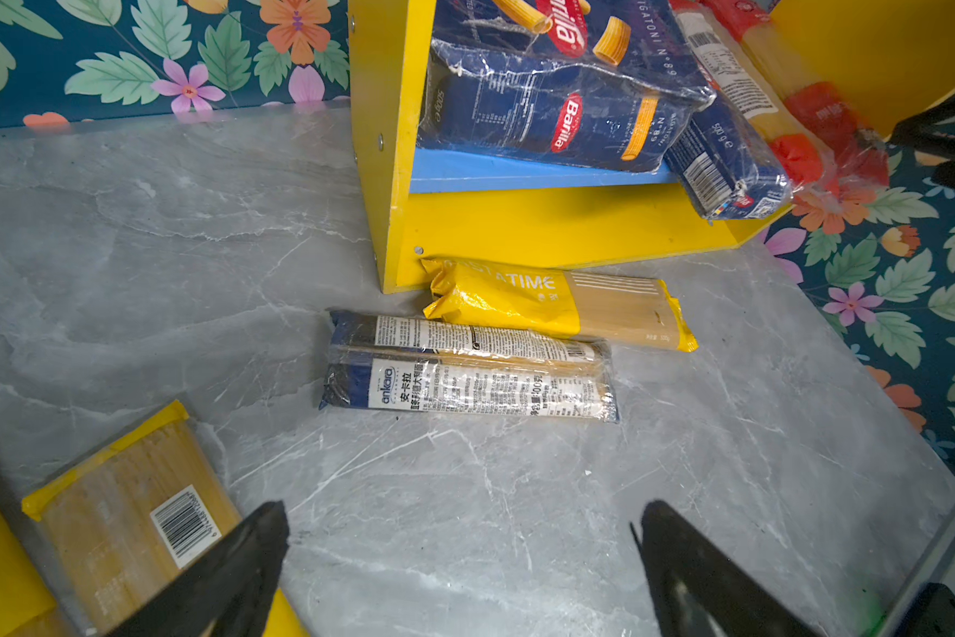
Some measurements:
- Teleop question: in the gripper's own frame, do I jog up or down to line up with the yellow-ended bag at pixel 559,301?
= down
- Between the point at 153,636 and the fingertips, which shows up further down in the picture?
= the point at 153,636
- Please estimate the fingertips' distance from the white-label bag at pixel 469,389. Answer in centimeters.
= 21.9
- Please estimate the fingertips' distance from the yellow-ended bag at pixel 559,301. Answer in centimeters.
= 29.5
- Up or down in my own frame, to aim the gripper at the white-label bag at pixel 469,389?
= down
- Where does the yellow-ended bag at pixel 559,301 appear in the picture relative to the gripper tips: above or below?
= above
